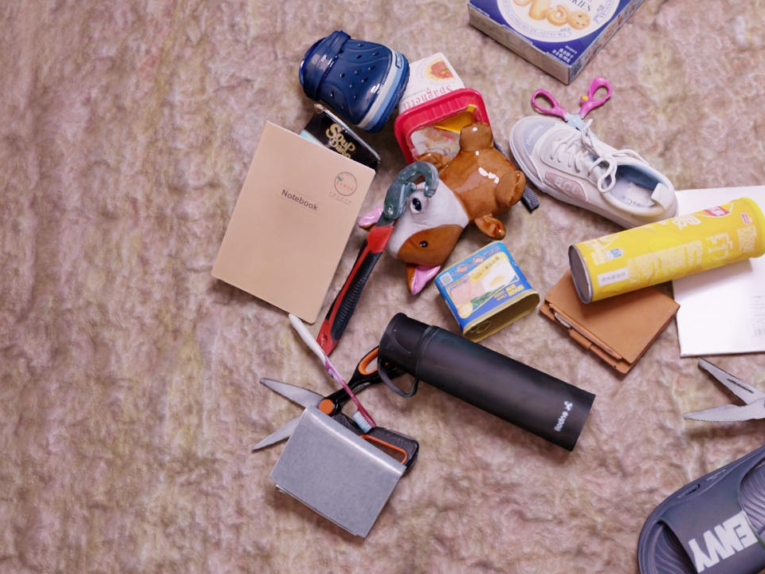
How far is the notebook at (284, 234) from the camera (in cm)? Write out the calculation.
Edges: (323, 145), (261, 299)
Physical size across the view ≈ 20.3 cm
Size in pixels = √((323 − 261)² + (299 − 145)²) = 166 px
Focal length ≈ 730 px
Distance from the camera = focal length × physical size / size in pixels = 730 × 20.3 / 166 = 89.3 cm
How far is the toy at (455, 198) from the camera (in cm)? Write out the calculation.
Edges: (385, 250), (513, 165)
Physical size across the view ≈ 18.5 cm
Size in pixels = √((513 − 385)² + (250 − 165)²) = 154 px
Distance from the camera = focal length × physical size / size in pixels = 730 × 18.5 / 154 = 87.7 cm
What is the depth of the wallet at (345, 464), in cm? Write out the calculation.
Edges: (287, 441), (387, 502)
Physical size across the view ≈ 13.0 cm
Size in pixels = √((387 − 287)² + (502 − 441)²) = 117 px
Distance from the camera = focal length × physical size / size in pixels = 730 × 13.0 / 117 = 81.1 cm
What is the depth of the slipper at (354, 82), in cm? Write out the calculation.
Edges: (306, 53), (399, 100)
Physical size across the view ≈ 13.2 cm
Size in pixels = √((399 − 306)² + (100 − 53)²) = 104 px
Distance from the camera = focal length × physical size / size in pixels = 730 × 13.2 / 104 = 92.7 cm
